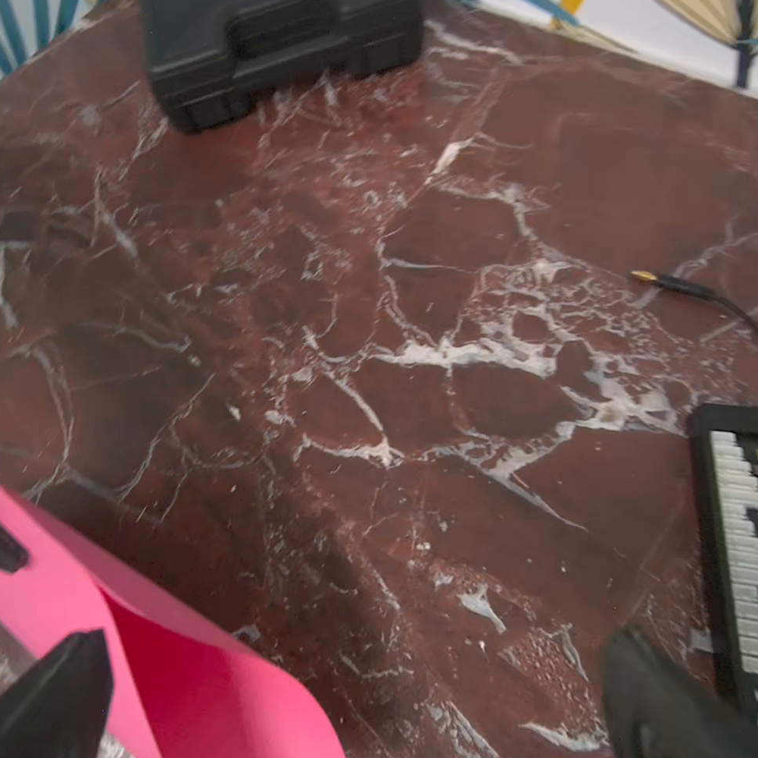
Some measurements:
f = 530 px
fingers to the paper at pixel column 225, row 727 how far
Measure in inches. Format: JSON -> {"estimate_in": 5.5}
